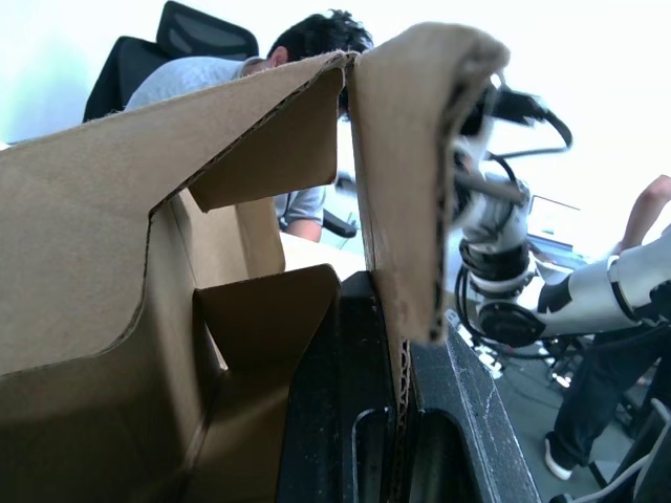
What's the distance from my viewpoint to the spot at pixel (456, 276), in cm? Tell me briefly.
Answer: Around 42.3 centimetres.
camera to the spot at pixel (509, 224) distance pls
[cm] Tell me briefly.
Answer: Roughly 34.8 centimetres from the viewpoint.
Work out how far the spot at pixel (303, 414) is from the camera's viewpoint. [cm] Answer in a sentence.
Answer: It's 6.0 centimetres away.
Find the distance between the spot at pixel (445, 26) and the camera. [cm] Tell me briefly.
Answer: Estimated at 5.9 centimetres.
Depth of the spot at pixel (297, 42) minus depth of the spot at pixel (318, 425), in cm? Answer in a sentence.
Answer: Depth difference is 87.0 centimetres.
